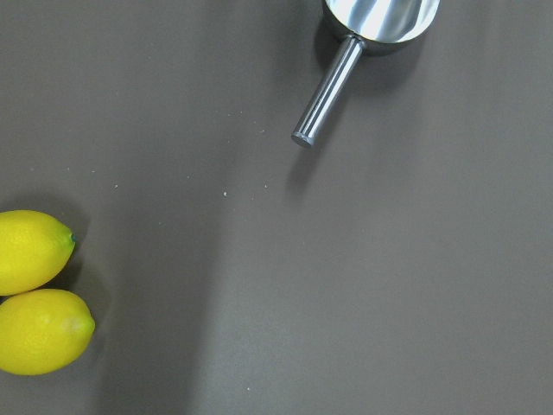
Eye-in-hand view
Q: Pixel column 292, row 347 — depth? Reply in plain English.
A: It's 36.0 centimeters away.
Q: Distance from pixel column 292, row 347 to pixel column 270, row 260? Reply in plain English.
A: The distance is about 8.1 centimeters.
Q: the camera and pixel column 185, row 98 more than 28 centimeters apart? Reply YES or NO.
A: YES
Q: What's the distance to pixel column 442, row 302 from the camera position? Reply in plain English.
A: 36.1 centimeters from the camera.
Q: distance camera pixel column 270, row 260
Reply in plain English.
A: 36.0 centimeters, roughly.
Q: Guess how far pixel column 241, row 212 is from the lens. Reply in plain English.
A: Its depth is about 36.0 centimeters.
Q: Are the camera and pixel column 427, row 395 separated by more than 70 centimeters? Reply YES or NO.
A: NO
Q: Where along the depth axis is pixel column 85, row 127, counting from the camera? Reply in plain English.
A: Somewhere near 36.0 centimeters.
